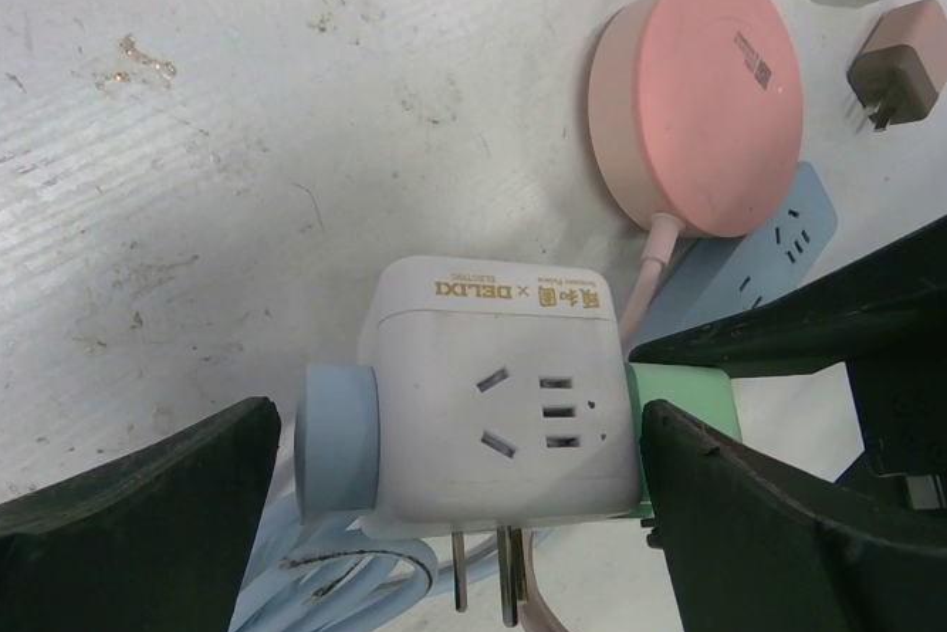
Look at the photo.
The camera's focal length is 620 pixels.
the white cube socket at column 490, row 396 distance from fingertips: 0.025 m.
